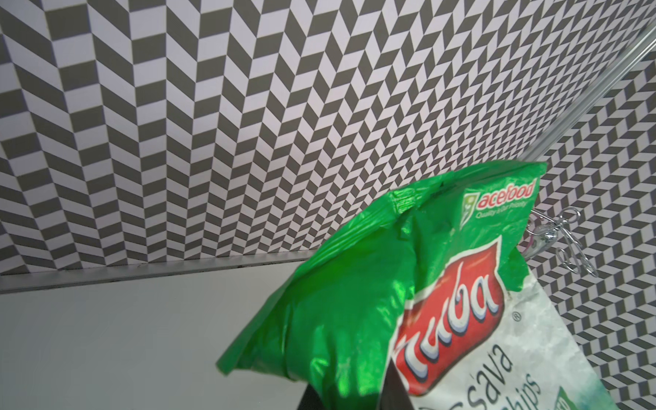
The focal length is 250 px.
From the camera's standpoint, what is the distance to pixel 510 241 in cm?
13.7

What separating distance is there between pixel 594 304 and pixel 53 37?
1.02 meters

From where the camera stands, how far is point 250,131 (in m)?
0.33

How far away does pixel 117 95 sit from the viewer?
0.862 ft

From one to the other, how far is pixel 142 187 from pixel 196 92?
5.65 inches

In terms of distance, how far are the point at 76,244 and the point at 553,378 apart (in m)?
0.52

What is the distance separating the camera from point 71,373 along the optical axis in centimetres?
31.0

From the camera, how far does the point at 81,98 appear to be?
0.837 feet

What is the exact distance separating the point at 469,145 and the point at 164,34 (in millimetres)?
562

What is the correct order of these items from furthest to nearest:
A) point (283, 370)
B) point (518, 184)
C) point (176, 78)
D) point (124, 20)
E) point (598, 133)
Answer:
point (598, 133), point (176, 78), point (124, 20), point (518, 184), point (283, 370)

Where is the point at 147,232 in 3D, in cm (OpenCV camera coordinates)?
(-26.5, 4.1, 38.1)

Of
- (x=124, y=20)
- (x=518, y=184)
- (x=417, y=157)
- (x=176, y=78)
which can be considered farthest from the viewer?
(x=417, y=157)

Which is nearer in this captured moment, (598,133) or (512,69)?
(512,69)

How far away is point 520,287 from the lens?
0.466 ft

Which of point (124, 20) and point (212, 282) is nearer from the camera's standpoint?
point (124, 20)

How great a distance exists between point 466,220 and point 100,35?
0.32 meters

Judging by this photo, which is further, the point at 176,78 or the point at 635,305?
the point at 635,305

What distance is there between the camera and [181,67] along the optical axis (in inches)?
10.43

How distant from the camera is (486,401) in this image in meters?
0.10

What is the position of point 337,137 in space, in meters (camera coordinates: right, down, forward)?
(0.017, -0.097, 0.392)

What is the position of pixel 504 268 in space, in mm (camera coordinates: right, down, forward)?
(103, 35, 137)

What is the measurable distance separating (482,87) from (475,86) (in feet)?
0.06

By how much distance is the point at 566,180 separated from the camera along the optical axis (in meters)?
0.63
